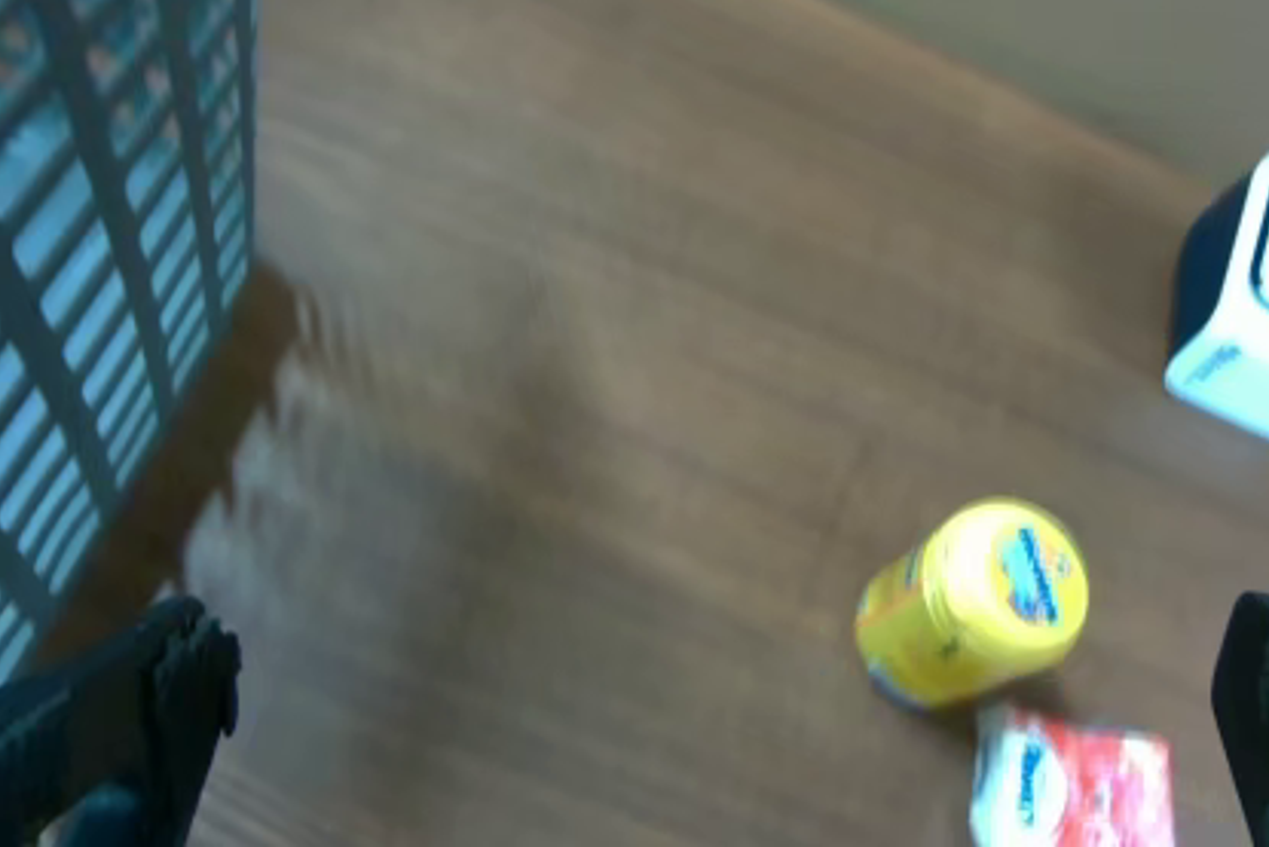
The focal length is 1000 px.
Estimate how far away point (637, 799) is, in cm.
35.6
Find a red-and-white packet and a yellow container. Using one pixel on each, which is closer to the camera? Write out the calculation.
Red-and-white packet: at (1071, 784), depth ≈ 36.6 cm
Yellow container: at (970, 606), depth ≈ 33.0 cm
Depths: 33.0 < 36.6
Closer: yellow container
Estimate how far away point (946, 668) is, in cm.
35.3
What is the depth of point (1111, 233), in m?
0.580
